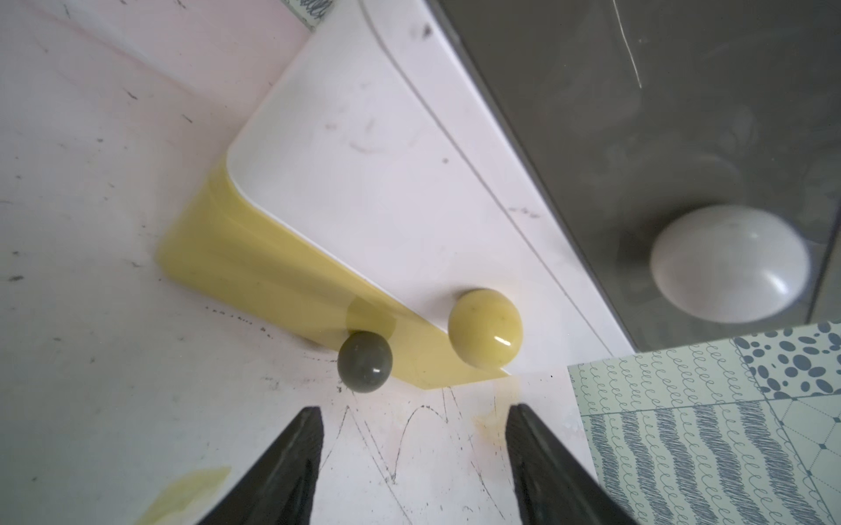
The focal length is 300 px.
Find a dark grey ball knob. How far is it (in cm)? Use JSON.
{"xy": [366, 359], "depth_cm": 14.2}
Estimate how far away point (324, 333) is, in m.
0.156
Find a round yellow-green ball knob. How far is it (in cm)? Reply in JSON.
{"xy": [486, 325], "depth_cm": 10.4}
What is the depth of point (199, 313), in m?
0.135
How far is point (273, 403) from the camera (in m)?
0.146
